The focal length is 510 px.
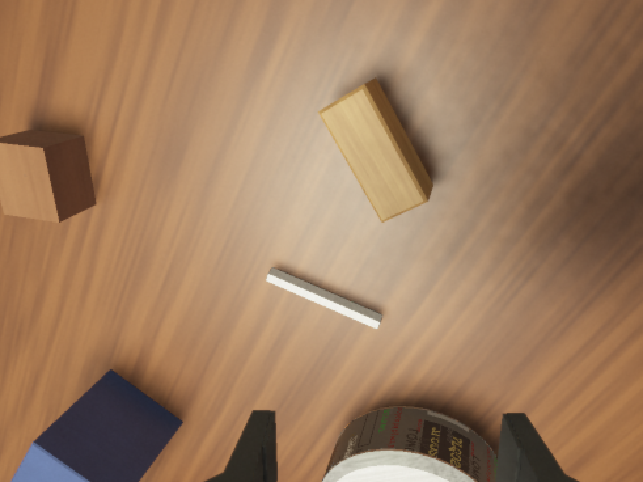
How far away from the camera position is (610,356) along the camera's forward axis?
0.198 m

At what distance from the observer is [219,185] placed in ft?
0.725

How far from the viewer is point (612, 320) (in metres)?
0.192

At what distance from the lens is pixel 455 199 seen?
192mm

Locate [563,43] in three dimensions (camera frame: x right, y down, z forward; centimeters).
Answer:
(8.0, -6.5, 16.0)

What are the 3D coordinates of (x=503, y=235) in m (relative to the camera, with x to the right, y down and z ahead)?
(0.071, -0.002, 0.192)

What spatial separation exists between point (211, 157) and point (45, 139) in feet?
0.235

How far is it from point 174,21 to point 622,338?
21.5cm

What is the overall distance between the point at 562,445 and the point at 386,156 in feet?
0.519

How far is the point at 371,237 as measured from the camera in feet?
0.687

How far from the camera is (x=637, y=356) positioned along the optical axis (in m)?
0.195

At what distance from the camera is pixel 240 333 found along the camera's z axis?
0.252 meters

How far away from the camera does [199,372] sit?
0.889ft

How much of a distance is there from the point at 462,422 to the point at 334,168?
0.438 feet

